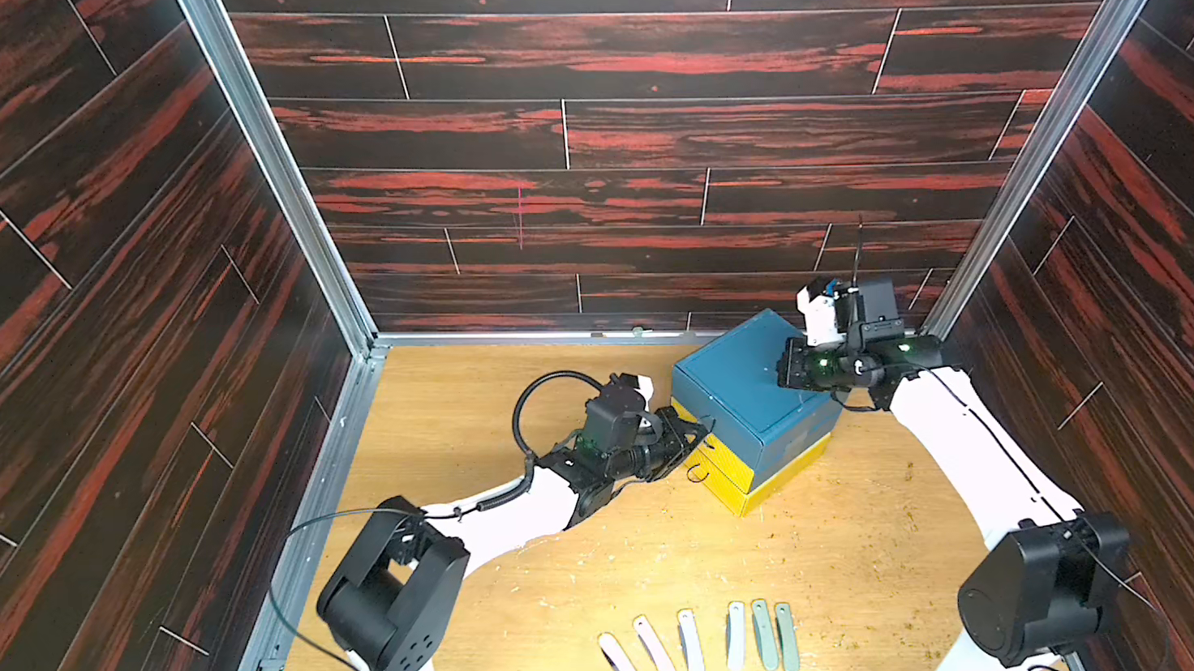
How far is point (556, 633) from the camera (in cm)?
86.4
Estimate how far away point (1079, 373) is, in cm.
85.9
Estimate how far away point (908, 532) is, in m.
0.957
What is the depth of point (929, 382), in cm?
56.5
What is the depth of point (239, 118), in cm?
87.1
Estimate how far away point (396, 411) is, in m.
1.146
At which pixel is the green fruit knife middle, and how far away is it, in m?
(762, 626), 0.859 m
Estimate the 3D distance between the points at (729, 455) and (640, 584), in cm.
24.2
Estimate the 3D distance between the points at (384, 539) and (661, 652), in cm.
49.6
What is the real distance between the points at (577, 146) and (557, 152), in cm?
3.4
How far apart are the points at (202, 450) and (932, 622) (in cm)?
105.5
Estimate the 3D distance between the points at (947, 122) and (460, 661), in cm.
107.3
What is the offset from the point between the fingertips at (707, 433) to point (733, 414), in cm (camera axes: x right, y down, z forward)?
3.2, -2.8, -2.6
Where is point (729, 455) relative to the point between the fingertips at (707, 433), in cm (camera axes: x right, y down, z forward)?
3.6, 3.4, 2.3
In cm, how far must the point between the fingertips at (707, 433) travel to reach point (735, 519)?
19.7
